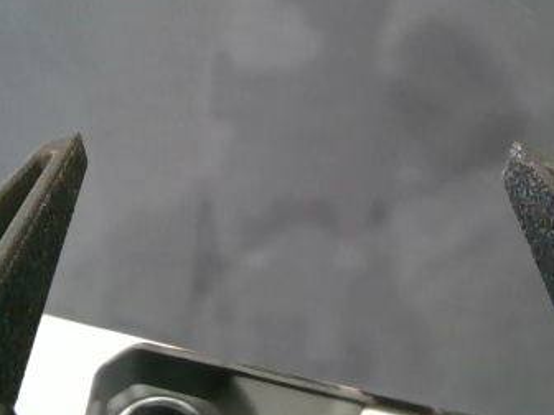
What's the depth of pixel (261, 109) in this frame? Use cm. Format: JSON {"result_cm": 32}
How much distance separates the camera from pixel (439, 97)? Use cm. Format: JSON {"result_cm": 30}
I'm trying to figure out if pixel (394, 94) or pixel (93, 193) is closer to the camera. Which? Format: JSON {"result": "pixel (394, 94)"}
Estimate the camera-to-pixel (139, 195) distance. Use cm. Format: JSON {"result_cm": 35}
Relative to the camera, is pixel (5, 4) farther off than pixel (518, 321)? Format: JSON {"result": false}
